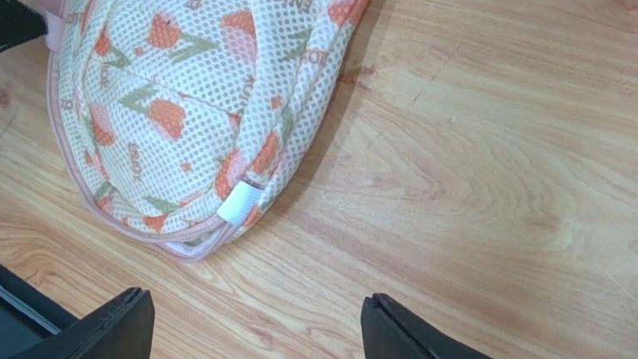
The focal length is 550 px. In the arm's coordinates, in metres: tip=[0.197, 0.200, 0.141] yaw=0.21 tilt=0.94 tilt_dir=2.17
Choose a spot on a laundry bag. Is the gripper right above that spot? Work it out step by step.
Laundry bag: pixel (201, 23)
Spot straight below the gripper: (382, 261)
Offset right in the image ≈ -0.077 m
Offset up in the image ≈ 0.117 m
Image right, in the arm's axes = (cos(yaw), sin(yaw)) = (cos(0.21), sin(0.21)) = (0.978, 0.208)
Image up, in the arm's axes = (-sin(yaw), cos(yaw)) = (-0.208, 0.978)
Move = offset right × image right + offset up × image up = -0.077 × (0.978, 0.208) + 0.117 × (-0.208, 0.978) = (-0.100, 0.098) m
New position = tip + move = (0.197, 0.200) + (-0.100, 0.098) = (0.097, 0.298) m
Distance to move = √((-0.100)² + 0.098²) = 0.140 m
Lined up (within 0.02 m)? 0.140 ≥ 0.02, so no
